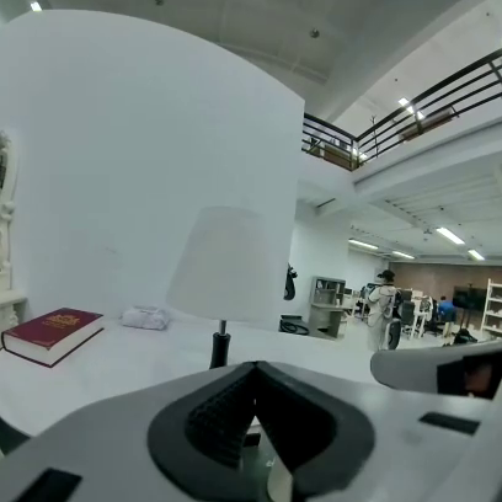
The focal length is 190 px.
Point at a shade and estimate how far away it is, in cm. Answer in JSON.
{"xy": [228, 265], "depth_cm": 27.5}
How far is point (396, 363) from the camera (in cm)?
10.6
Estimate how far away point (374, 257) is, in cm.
491.9
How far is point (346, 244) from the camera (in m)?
4.042
